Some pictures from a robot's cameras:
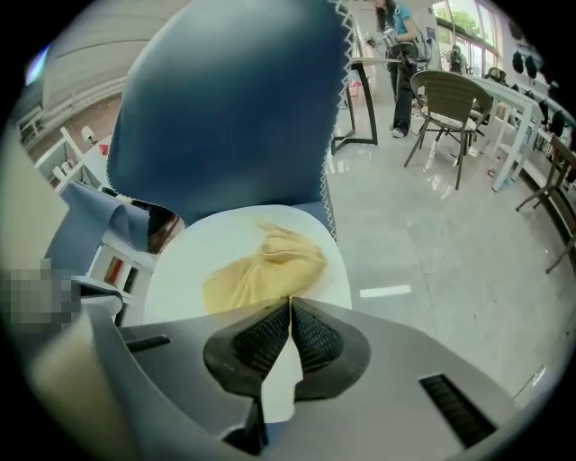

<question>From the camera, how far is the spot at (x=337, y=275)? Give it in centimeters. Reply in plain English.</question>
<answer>Looking through the camera, the spot at (x=337, y=275) is about 13.3 cm away.</answer>
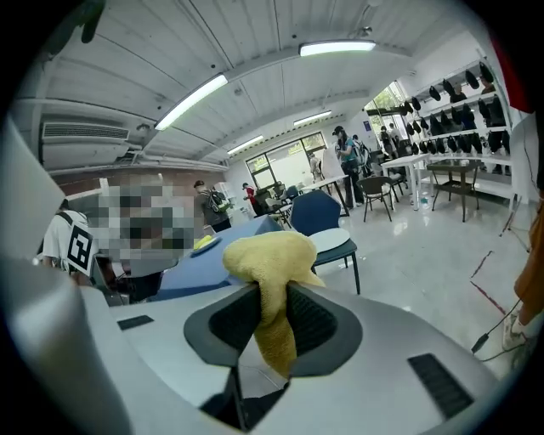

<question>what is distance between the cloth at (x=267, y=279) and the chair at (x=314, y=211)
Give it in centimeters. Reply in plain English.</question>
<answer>From the cloth at (x=267, y=279) to the chair at (x=314, y=211) it is 113.9 cm.</answer>
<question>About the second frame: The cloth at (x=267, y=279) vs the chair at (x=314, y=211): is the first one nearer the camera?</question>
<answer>yes</answer>
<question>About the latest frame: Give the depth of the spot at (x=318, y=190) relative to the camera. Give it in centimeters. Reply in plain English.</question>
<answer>The camera depth at the spot at (x=318, y=190) is 116.7 cm.</answer>
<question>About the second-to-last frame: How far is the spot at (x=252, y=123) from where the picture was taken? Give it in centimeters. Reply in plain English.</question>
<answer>The spot at (x=252, y=123) has a depth from the camera of 13.1 cm.</answer>
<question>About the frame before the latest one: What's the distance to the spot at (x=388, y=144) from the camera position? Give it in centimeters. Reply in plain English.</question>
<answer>Relative to the camera, the spot at (x=388, y=144) sits at a depth of 102.5 cm.</answer>
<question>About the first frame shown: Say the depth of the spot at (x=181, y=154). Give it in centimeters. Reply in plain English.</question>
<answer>From the look of it, the spot at (x=181, y=154) is 16.8 cm from the camera.</answer>
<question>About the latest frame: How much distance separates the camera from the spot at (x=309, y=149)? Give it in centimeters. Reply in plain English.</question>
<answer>The spot at (x=309, y=149) lies at roughly 474.3 cm from the camera.</answer>
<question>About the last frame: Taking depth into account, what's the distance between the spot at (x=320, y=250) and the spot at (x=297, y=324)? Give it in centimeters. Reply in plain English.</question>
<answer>In the real scene, the spot at (x=320, y=250) and the spot at (x=297, y=324) are separated by 92.3 cm, point to point.</answer>
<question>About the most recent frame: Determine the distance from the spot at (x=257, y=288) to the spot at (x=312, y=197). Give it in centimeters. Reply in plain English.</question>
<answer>A string stretched from the spot at (x=257, y=288) to the spot at (x=312, y=197) would measure 117.4 cm.</answer>
